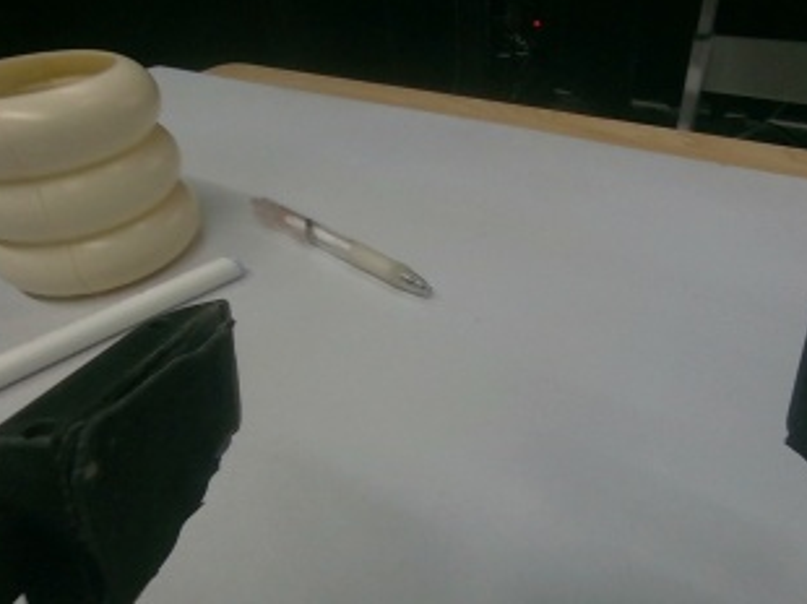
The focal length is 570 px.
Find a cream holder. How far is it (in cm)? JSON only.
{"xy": [48, 141], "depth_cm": 23.8}
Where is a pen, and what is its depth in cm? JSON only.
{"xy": [277, 217], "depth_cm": 33.2}
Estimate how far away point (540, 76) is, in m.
1.98
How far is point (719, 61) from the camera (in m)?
1.53
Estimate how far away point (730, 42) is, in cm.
149.2
